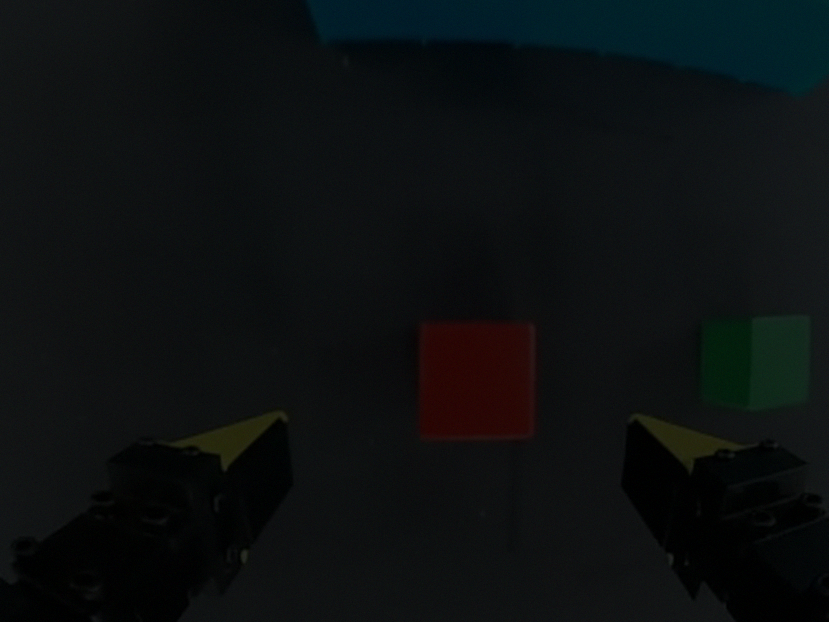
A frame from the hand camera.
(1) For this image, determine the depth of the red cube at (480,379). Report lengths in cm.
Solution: It's about 11.2 cm away.
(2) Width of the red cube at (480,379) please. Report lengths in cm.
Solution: Close to 3.0 cm.
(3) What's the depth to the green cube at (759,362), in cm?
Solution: Around 11.9 cm.
